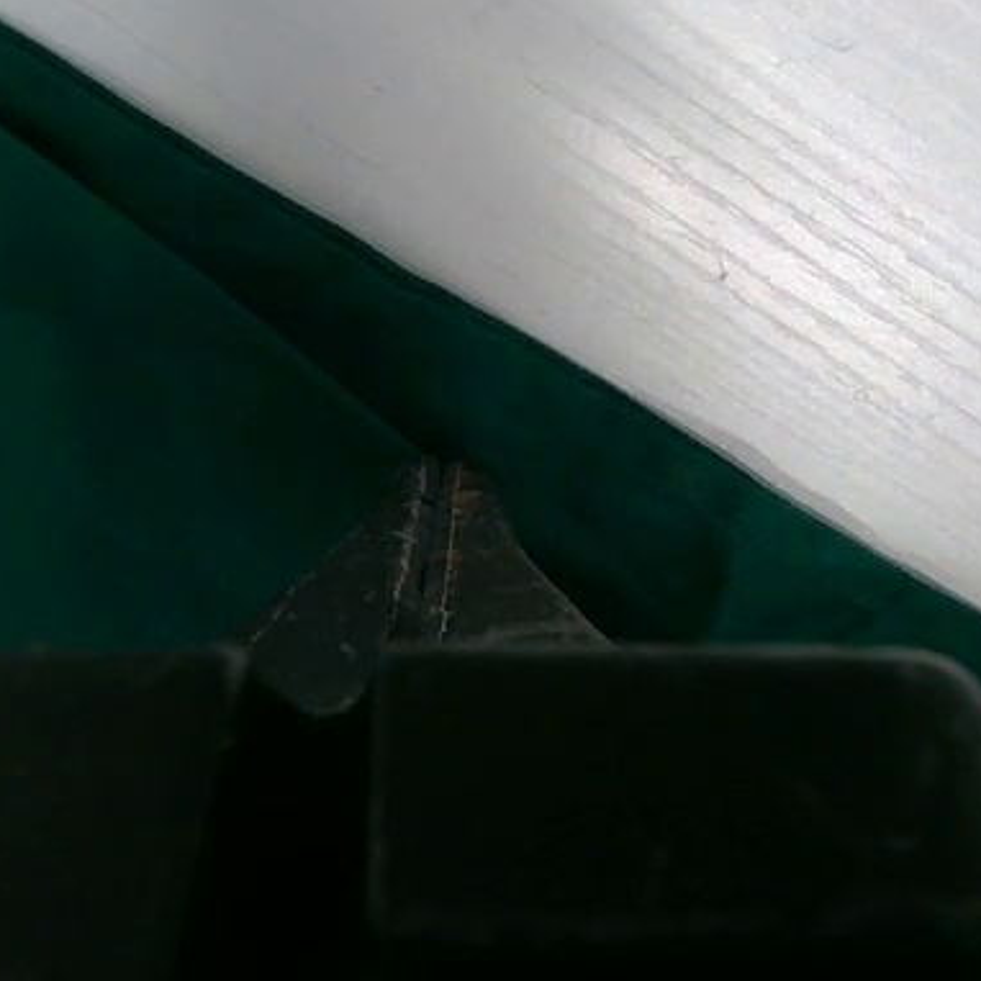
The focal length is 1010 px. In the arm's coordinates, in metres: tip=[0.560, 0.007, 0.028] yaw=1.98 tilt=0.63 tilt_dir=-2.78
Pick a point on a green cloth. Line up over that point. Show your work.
Green cloth: pixel (32, 378)
Going straight down, the gripper lands at: (448, 463)
Offset right in the image ≈ -0.065 m
Offset up in the image ≈ 0.014 m
Image right, in the arm's axes = (cos(yaw), sin(yaw)) = (cos(1.98), sin(1.98)) = (-0.398, 0.917)
Image up, in the arm's axes = (-sin(yaw), cos(yaw)) = (-0.917, -0.398)
Move = offset right × image right + offset up × image up = -0.065 × (-0.398, 0.917) + 0.014 × (-0.917, -0.398) = (0.013, -0.065) m
New position = tip + move = (0.560, 0.007) + (0.013, -0.065) = (0.573, -0.058) m
Distance to move = √(0.013² + (-0.065)²) = 0.066 m
Lined up to begin with (within 0.02 m)? 0.066 ≥ 0.02, so no
